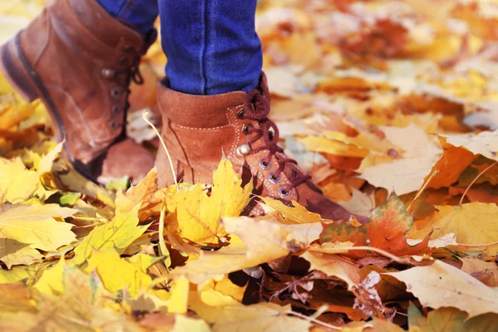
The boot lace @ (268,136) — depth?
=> Approximately 86.4 centimeters.
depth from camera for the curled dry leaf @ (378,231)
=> Its depth is about 73.2 centimeters.
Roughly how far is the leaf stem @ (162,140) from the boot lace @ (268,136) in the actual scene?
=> Looks like 13.7 centimeters.
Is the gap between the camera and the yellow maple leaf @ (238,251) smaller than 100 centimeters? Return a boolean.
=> True
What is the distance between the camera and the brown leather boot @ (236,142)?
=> About 84.5 centimeters.
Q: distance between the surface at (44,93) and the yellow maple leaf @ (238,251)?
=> Just about 45.8 centimeters.
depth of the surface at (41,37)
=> Estimated at 98.6 centimeters.
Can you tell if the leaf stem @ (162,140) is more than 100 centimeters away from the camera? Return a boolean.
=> False
